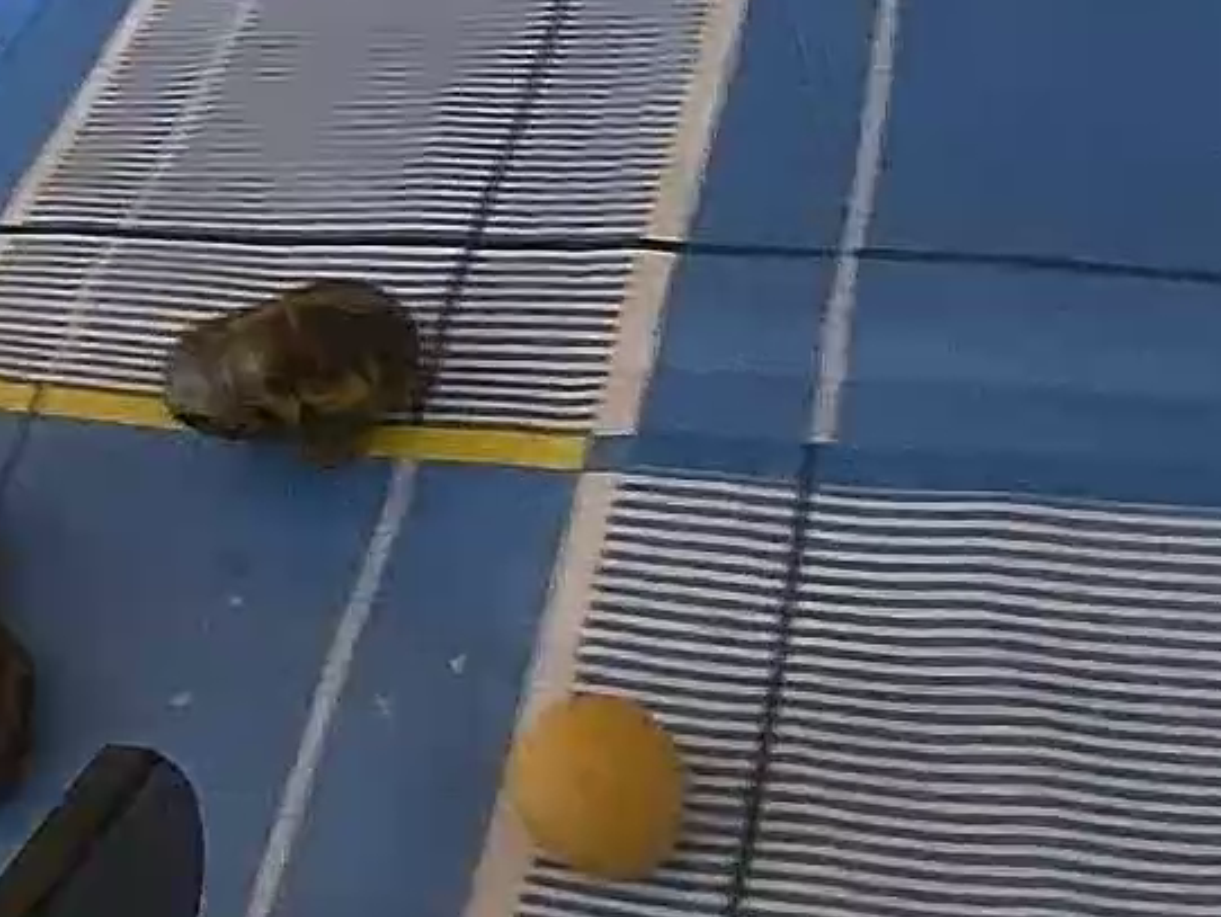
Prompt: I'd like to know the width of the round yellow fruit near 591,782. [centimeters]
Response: 2.6

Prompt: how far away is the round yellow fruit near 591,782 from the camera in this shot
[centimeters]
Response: 19.5

